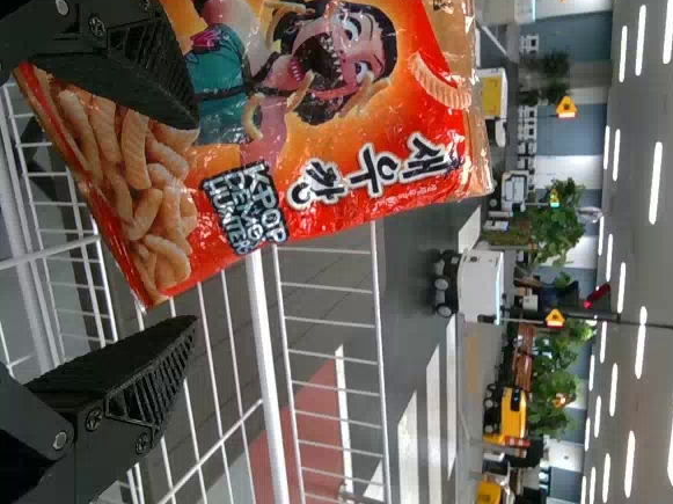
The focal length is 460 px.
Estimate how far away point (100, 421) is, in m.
0.108
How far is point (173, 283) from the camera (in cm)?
23.5
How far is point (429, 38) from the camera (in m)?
0.221
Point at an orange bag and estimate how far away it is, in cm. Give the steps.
Location: (330, 55)
Opposite edges: (64, 153), (471, 16)
Apparent size = √((471 - 64)² + (153 - 16)²) = 429 px
Actual size ≈ 20.5 cm
Distance = focal length · actual size / apparent size = 460 · 20.5 / 429 = 22.0 cm
